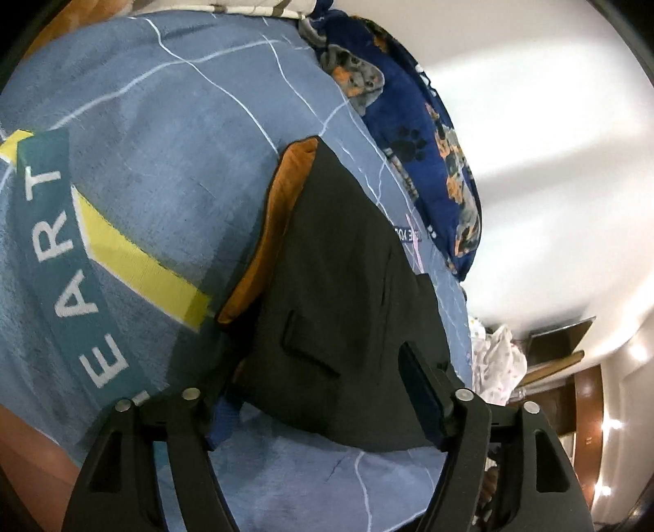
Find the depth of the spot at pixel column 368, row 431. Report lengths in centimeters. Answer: 15.7 centimeters
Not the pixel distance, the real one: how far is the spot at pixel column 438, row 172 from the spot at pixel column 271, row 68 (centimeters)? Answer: 39.7 centimeters
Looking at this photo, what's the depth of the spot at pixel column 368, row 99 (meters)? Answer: 0.353 meters
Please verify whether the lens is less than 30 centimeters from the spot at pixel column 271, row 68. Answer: Yes
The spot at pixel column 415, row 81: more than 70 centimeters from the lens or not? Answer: No
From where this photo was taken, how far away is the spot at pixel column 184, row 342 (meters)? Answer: 0.093 meters
